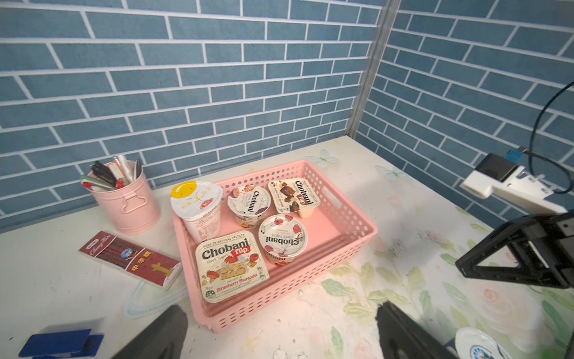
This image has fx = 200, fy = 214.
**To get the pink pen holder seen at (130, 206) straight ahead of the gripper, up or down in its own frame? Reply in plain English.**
For pointing at the pink pen holder seen at (130, 206), the required vertical shift in gripper coordinates is down.

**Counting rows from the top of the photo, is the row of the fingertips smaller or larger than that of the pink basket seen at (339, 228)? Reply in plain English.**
The row number is larger for the fingertips.

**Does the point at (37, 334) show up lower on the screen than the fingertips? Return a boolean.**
True.

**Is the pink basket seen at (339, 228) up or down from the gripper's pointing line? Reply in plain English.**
For pointing at the pink basket seen at (339, 228), the required vertical shift in the gripper frame is down.

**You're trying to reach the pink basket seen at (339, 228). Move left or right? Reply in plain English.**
In the photo, the pink basket seen at (339, 228) is found to the right of the gripper.

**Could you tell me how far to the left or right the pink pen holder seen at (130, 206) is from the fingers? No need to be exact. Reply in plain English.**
I need to move sideways to line up with the pink pen holder seen at (130, 206), and the move is 29 cm to the left.

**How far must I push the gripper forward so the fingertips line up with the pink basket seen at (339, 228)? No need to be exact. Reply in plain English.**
Only counting the approach direction, the pink basket seen at (339, 228) is forward of the fingertip plane by 31 cm.

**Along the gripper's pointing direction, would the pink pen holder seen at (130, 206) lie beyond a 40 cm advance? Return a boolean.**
False

